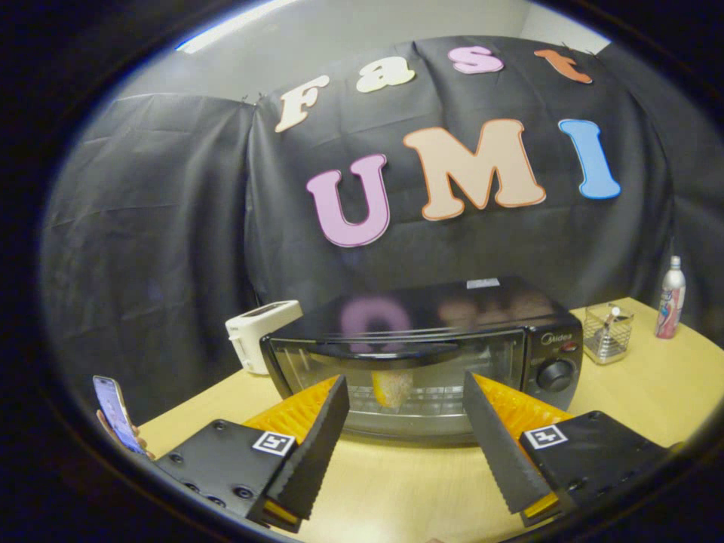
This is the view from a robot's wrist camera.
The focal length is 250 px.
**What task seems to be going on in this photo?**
A two-fingered gripper seems to be reaching toward the front of a toaster oven, perhaps to open it.

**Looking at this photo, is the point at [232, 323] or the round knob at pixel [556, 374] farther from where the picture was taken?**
the point at [232, 323]

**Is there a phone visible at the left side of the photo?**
Yes, there is.

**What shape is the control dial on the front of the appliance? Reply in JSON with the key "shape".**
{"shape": "round"}

